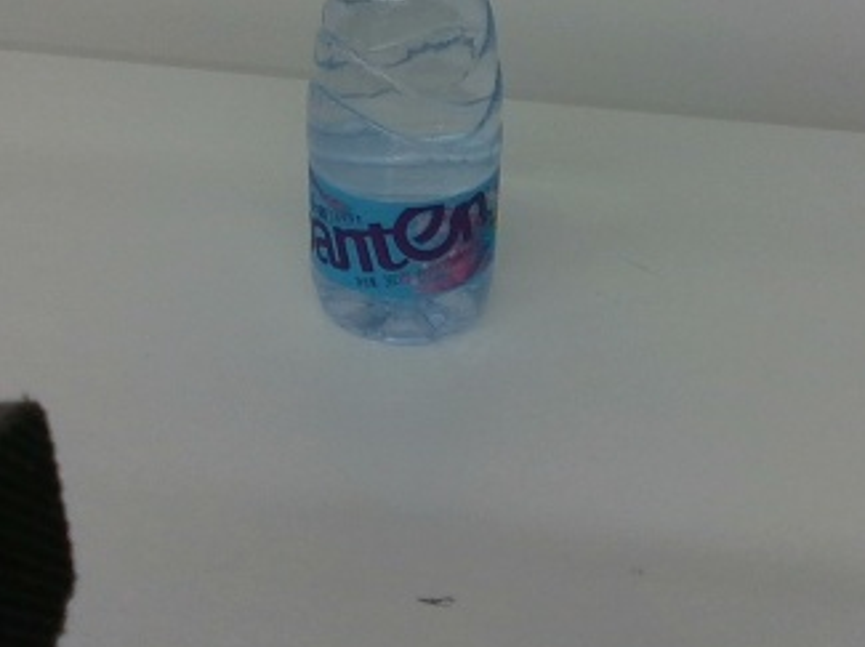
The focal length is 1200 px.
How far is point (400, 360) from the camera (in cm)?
40.5
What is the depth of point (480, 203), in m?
0.391
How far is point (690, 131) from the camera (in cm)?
57.7
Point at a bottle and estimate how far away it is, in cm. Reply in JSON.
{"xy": [403, 97], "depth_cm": 35.8}
